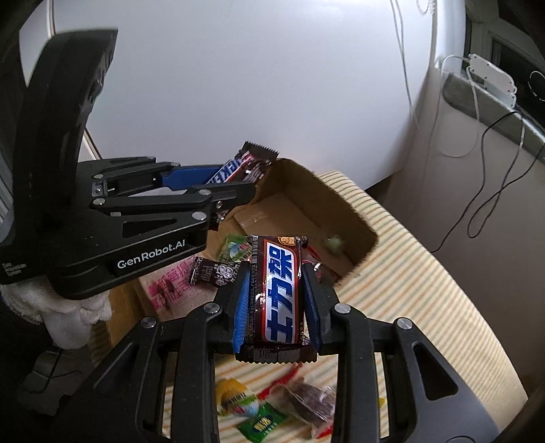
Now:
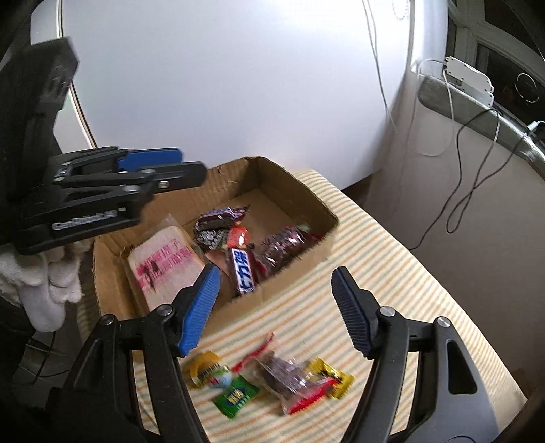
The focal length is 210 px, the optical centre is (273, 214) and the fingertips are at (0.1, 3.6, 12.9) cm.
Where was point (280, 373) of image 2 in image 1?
[311, 402]
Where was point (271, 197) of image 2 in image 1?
[296, 203]
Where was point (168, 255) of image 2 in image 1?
[186, 274]
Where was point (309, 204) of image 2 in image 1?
[342, 214]
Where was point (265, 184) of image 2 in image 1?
[290, 189]
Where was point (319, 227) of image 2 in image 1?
[354, 241]
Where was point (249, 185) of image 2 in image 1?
[272, 189]
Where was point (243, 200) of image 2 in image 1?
[265, 206]
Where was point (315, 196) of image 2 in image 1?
[349, 206]
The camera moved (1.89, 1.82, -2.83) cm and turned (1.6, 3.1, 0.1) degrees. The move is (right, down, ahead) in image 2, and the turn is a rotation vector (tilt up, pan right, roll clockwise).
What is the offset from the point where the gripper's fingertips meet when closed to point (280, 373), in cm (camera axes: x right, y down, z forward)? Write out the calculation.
Match in image 1: (311, 402)
Lens distortion: too large to triangulate
Depth by eye ~ 14.0 cm
Right of the camera ~ 0.6 cm
Down from the camera ~ 13.5 cm
Offset = (right, down, depth) - fingertips = (0.6, 13.5, 14.0) - (0.1, 3.6, 12.9) = (0.5, 9.9, 1.1) cm
Would the fingertips close on that exact spot? no
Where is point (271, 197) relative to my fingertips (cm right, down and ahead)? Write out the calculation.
Match in image 1: (296, 203)
Lens distortion: small
With the camera's turn undone = (296, 203) rotated by (-1.6, -3.1, -0.1) degrees = (285, 209)
Shift in x = 285 - 271 = 14 px
Pixels from centre = 285 - 273 = 12 px
Depth = (focal length * move right - pixels from centre * move ahead) / shift = (210 * 1.89 - 12 * (-2.83)) / 14 = (396.9 - (-33.96)) / 14 = 430.86 / 14 = 30.8 cm
Right of the camera = (x - centre x) * depth / focal length = (271 - 273) * 30.8 / 210 = -0.3 cm
Down from the camera = (y - centre y) * depth / focal length = (197 - 214) * 30.8 / 210 = -2.5 cm
Offset = (right, down, depth) - fingertips = (-0.3, -2.5, 30.8) - (0.1, 3.6, 12.9) = (-0.4, -6.1, 17.9) cm
Would the fingertips close on that exact spot? no
